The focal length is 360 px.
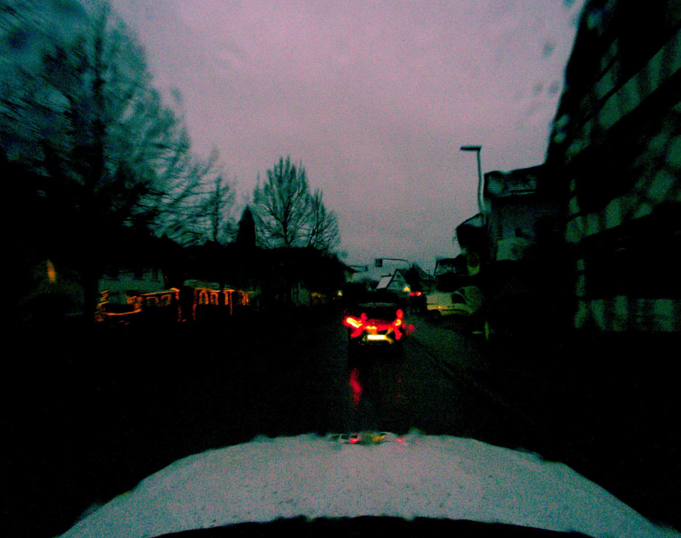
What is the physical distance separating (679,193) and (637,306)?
7.81 feet

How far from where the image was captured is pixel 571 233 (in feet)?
33.7

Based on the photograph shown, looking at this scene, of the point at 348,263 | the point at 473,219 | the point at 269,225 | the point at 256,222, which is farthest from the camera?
the point at 348,263

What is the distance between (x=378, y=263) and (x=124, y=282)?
25.8 m

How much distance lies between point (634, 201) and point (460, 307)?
1726 centimetres

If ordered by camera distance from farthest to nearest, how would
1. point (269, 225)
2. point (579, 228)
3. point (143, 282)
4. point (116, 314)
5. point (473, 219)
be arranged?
point (143, 282), point (473, 219), point (269, 225), point (116, 314), point (579, 228)

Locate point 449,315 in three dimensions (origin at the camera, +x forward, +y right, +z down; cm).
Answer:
(2428, 747, 312)

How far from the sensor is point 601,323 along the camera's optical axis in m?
8.76

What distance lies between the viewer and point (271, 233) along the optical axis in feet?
86.3

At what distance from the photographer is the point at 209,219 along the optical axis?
15.4m

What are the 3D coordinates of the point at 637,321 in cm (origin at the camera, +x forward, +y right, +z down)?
(734, 628, 110)

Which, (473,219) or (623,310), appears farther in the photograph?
(473,219)

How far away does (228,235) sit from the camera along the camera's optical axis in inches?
640

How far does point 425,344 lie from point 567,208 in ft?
19.1

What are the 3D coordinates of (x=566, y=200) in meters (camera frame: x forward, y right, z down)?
(10.70, 6.74, -1.99)

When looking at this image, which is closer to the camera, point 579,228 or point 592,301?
point 592,301

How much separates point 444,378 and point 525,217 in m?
15.6

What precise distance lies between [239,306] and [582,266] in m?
19.4

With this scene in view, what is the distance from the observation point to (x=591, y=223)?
9.20 metres

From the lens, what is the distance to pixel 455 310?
79.4ft

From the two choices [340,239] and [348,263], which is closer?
[340,239]

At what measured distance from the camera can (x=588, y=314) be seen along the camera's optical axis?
9.43 metres

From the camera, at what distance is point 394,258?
1617 inches
